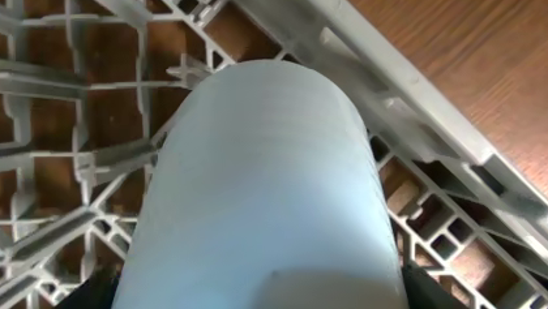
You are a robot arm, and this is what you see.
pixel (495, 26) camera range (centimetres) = 24.1
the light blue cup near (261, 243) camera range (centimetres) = 7.4
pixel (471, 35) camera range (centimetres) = 24.1
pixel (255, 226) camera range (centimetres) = 7.7
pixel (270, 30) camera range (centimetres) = 22.7
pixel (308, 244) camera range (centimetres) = 7.6
